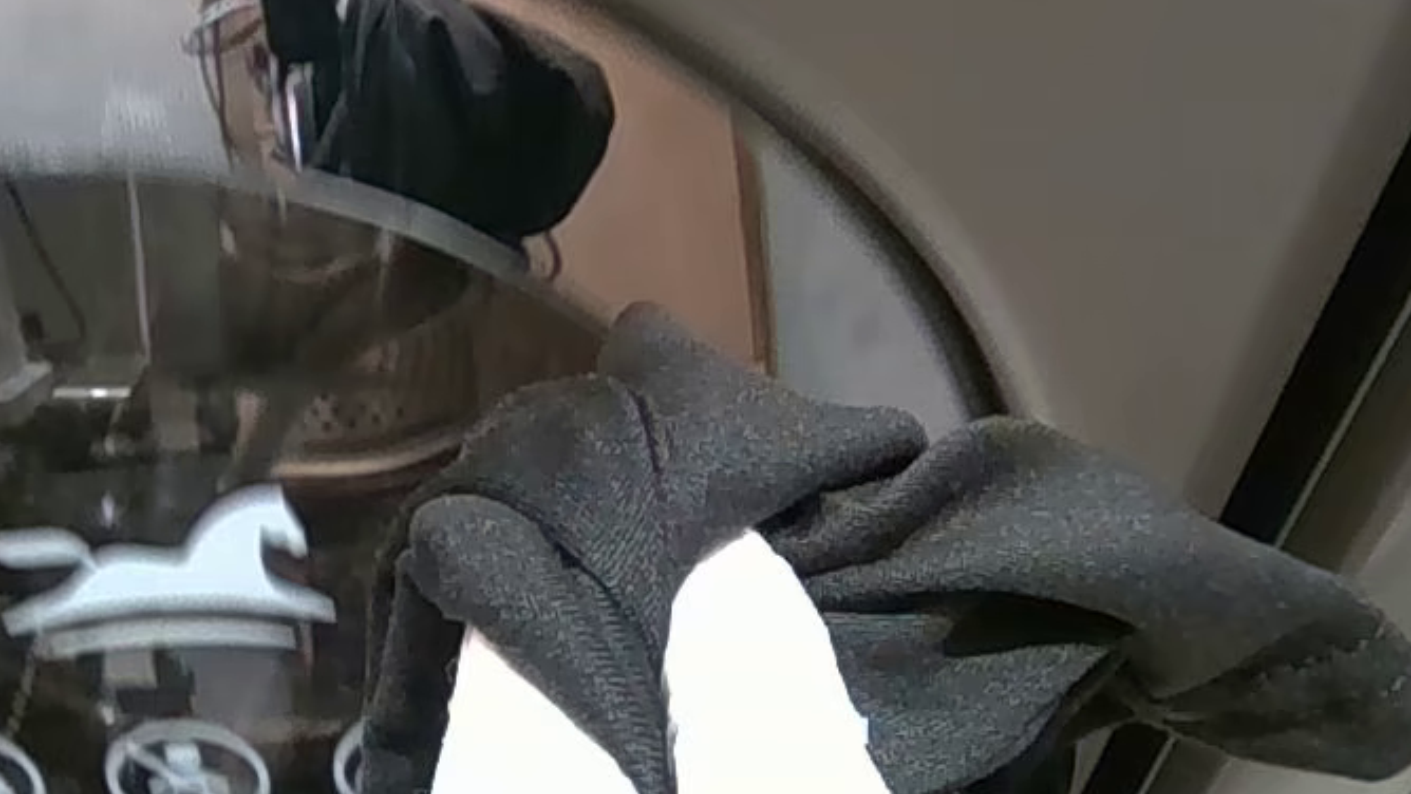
In the real world, how wide is the black cloth @ <465, 123>?
Answer: 6.1 centimeters.
So how far away from us is the black cloth @ <465, 123> in this picture?
Answer: 30.1 centimeters.
